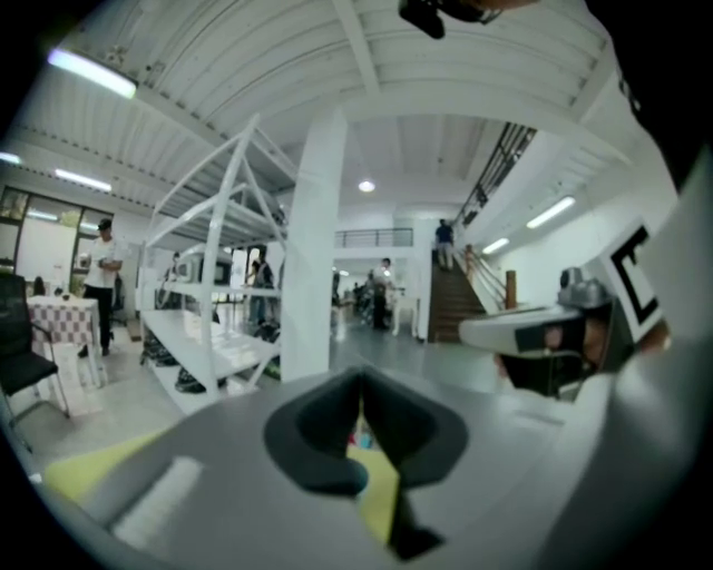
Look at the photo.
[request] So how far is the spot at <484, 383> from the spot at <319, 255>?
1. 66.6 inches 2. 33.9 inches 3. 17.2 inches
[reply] 1
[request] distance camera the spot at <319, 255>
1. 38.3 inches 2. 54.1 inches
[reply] 1
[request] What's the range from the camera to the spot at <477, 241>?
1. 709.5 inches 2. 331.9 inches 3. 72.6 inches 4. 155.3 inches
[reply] 4
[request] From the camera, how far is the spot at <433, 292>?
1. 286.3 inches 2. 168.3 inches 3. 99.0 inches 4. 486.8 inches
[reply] 3
